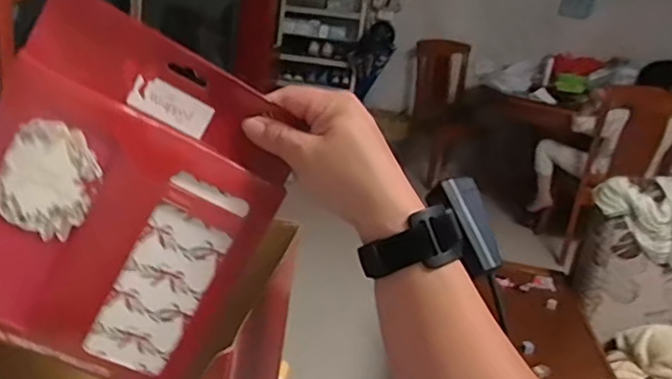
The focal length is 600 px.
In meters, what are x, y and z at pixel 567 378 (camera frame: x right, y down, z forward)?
(0.501, 0.418, 1.382)

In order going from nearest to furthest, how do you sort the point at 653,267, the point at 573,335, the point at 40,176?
1. the point at 40,176
2. the point at 573,335
3. the point at 653,267

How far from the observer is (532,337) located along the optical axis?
4.955 ft

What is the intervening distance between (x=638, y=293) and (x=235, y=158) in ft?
5.402

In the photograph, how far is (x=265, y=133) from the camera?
40.5 cm

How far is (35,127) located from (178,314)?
16.1cm

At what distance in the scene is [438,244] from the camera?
0.369 metres

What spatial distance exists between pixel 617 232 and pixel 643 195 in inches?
4.77

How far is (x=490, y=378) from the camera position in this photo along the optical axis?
1.177 ft

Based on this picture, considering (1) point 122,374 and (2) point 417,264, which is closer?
(2) point 417,264

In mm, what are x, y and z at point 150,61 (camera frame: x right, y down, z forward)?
(-123, -84, 383)

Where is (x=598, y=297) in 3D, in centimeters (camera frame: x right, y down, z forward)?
(72.5, 30.6, 177.5)

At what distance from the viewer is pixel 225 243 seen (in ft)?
1.366

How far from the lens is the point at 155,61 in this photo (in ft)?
1.257

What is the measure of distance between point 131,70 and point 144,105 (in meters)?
0.024

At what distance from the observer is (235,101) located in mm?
403

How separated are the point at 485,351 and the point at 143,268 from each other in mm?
227

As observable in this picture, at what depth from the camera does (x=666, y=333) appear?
5.484 feet

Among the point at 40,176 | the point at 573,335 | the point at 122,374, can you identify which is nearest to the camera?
the point at 40,176

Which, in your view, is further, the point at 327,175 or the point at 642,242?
the point at 642,242

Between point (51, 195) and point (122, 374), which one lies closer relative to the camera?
point (51, 195)

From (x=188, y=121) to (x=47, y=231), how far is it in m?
0.118

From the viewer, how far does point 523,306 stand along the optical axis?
1.677m
